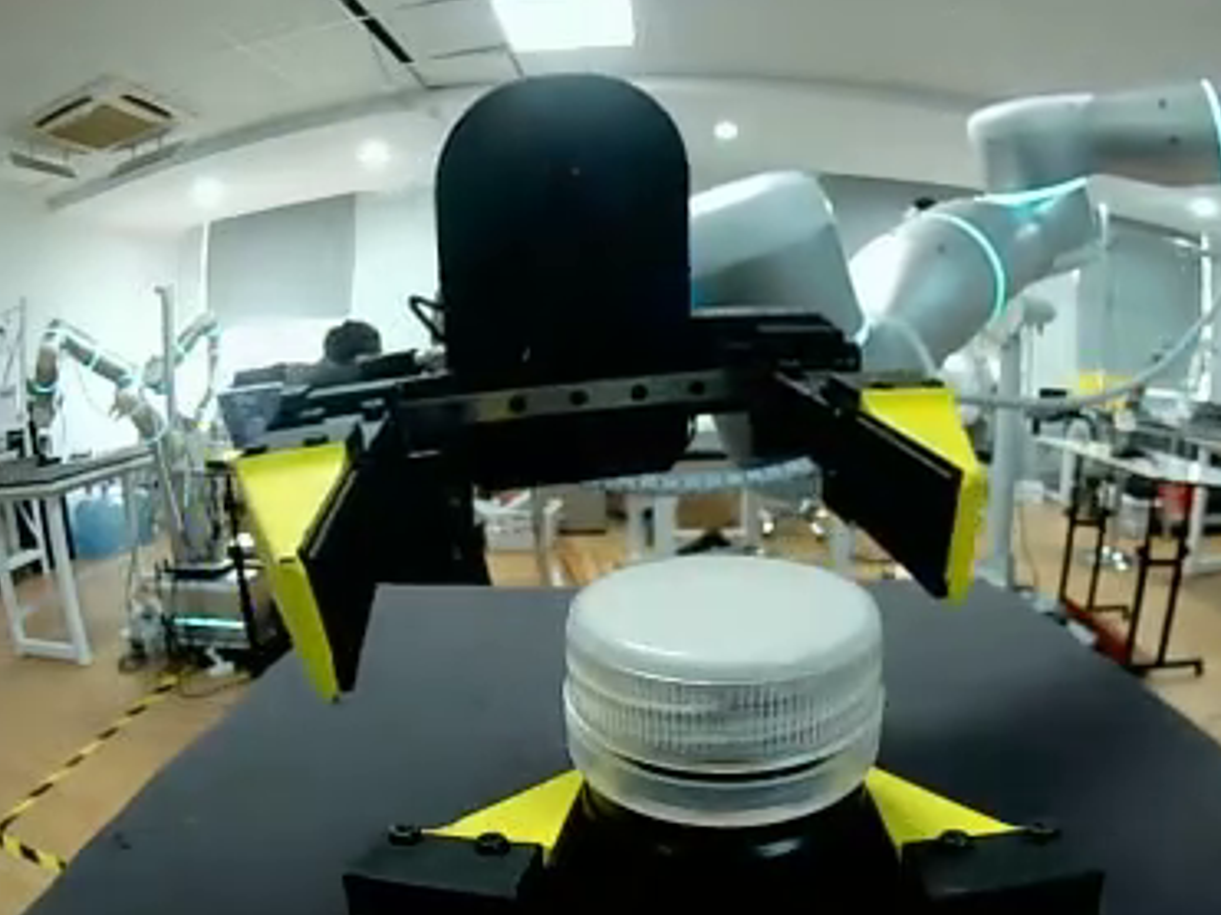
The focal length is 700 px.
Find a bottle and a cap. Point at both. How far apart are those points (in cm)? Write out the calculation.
Bottle: pixel (725, 857), depth ≈ 8.1 cm
Cap: pixel (725, 676), depth ≈ 7.7 cm
Gap across the image ≈ 2.6 cm
Depth gap = 8.1 - 7.7 = 0.4 cm
Distance = √(gap across the image² + depth gap²) = √(2.6² + 0.4²) = 2.6 cm
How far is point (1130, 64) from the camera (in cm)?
224.7
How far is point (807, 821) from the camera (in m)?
0.084
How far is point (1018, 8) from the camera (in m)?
2.015
